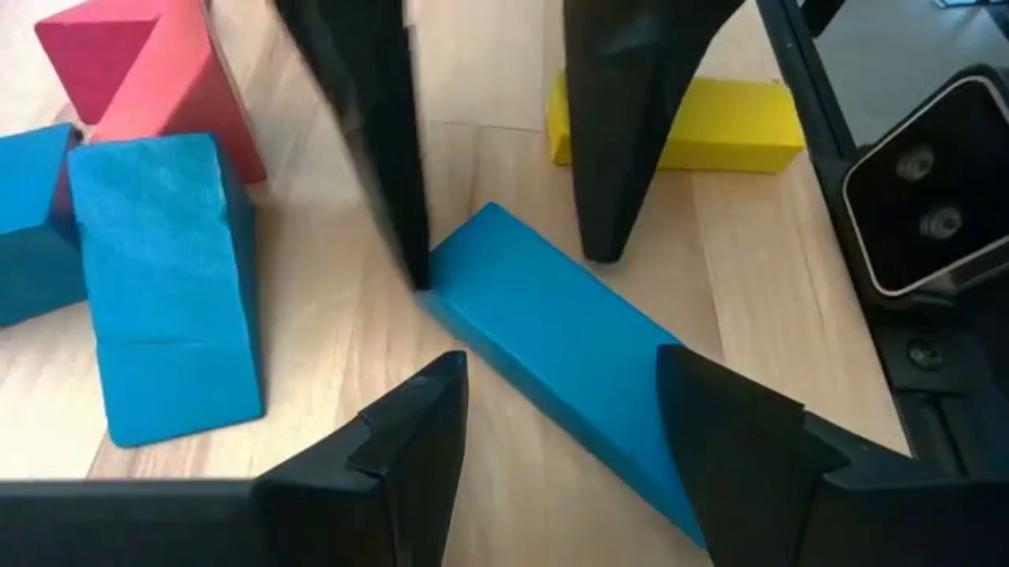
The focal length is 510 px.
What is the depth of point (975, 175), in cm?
11.5
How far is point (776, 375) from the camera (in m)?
0.129
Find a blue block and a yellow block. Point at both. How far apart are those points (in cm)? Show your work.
Blue block: at (565, 339), depth ~ 11.4 cm
Yellow block: at (737, 128), depth ~ 15.2 cm
Offset across the image ~ 8.2 cm
Depth offset = 15.2 - 11.4 = 3.8 cm
Straight-line distance = sqrt(offset across the image**2 + depth offset**2) = sqrt(8.2**2 + 3.8**2) = 9.0 cm
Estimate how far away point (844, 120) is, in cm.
17.6
